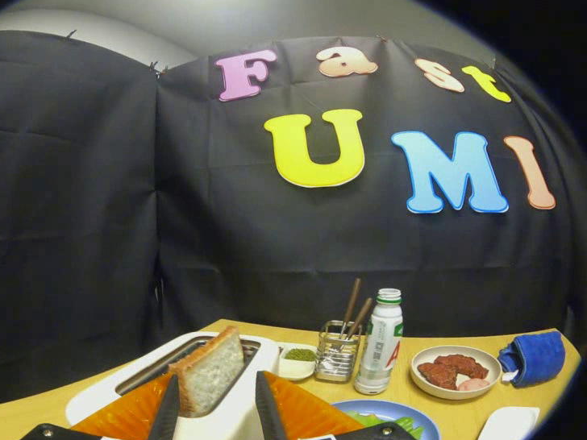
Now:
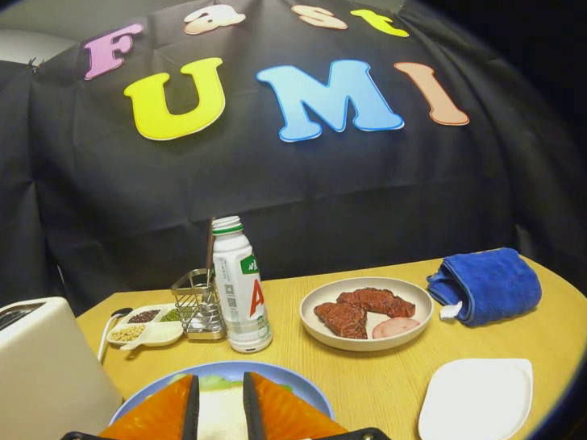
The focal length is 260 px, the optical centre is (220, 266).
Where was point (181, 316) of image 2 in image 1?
[317, 358]
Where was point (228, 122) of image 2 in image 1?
[363, 180]
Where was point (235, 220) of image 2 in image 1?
[397, 294]
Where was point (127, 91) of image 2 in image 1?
[268, 125]
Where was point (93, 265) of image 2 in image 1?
[201, 287]
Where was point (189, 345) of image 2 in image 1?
[316, 383]
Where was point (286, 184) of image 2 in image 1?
[406, 250]
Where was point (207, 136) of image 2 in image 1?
[343, 191]
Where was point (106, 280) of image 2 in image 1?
[213, 304]
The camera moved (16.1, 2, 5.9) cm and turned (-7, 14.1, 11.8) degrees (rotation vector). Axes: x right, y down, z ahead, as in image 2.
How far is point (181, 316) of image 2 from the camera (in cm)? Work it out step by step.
In image 1: (317, 358)
Lens distortion: too large to triangulate
Depth by eye ≈ 40.0 cm
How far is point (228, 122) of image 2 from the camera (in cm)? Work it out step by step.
In image 1: (363, 180)
Lens distortion: too large to triangulate
Depth by eye ≈ 57.6 cm
